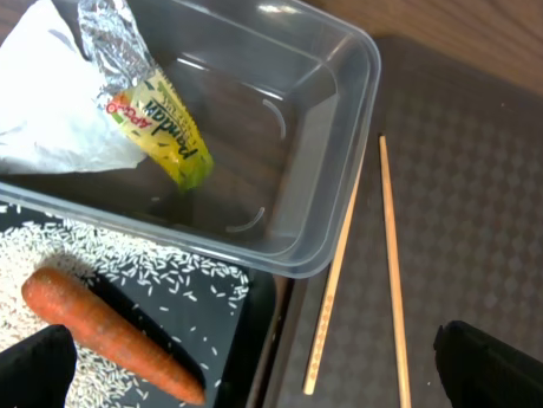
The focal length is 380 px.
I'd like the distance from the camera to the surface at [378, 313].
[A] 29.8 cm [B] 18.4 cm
A
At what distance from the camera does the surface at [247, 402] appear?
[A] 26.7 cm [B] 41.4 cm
A
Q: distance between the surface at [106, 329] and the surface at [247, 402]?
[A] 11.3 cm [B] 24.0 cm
A
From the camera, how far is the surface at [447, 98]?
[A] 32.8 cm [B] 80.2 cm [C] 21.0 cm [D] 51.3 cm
A
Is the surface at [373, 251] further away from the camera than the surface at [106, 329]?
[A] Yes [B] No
A
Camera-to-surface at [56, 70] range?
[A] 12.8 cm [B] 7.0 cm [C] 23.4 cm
C
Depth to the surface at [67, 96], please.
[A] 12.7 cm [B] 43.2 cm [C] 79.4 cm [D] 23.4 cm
D
